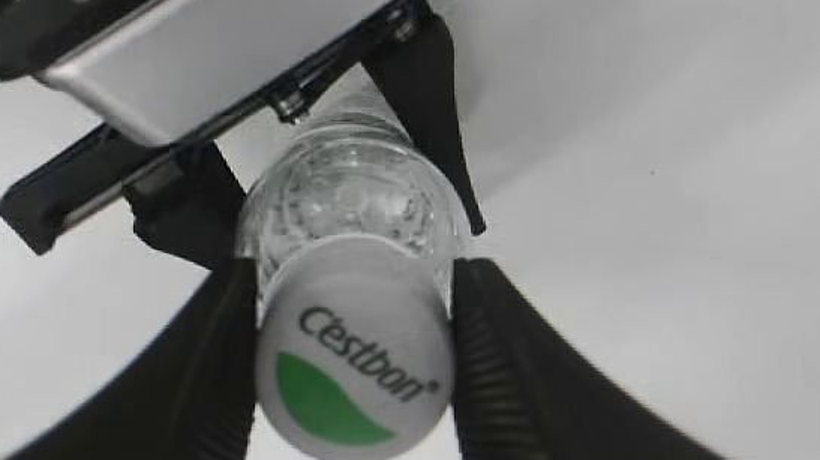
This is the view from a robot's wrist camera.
Measured from the fingertips, the white cap @ [354, 375] is 1.7 centimetres away.
